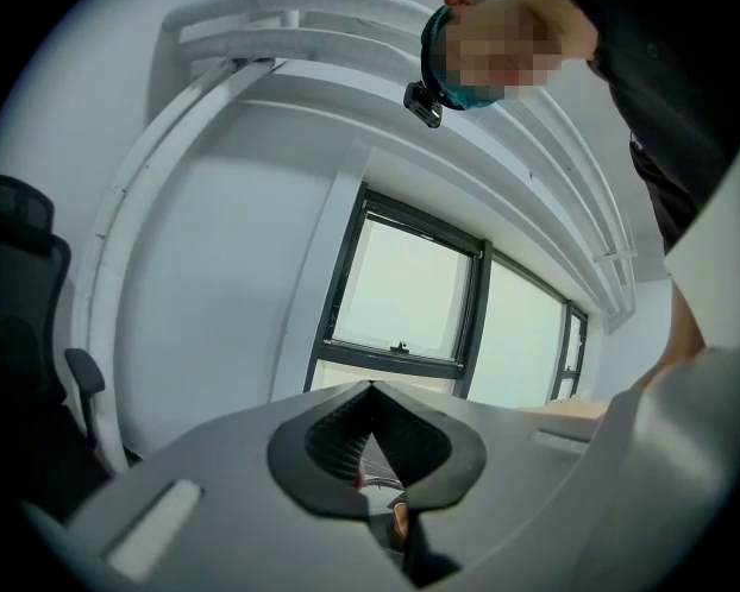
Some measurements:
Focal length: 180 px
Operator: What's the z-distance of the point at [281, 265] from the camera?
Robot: 547 millimeters
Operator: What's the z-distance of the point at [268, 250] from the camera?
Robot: 540 millimeters
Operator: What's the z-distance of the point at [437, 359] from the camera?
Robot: 1017 millimeters
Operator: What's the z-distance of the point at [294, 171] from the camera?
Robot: 574 millimeters
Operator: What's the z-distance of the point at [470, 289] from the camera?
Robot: 1094 millimeters
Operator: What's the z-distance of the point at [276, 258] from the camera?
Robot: 544 millimeters
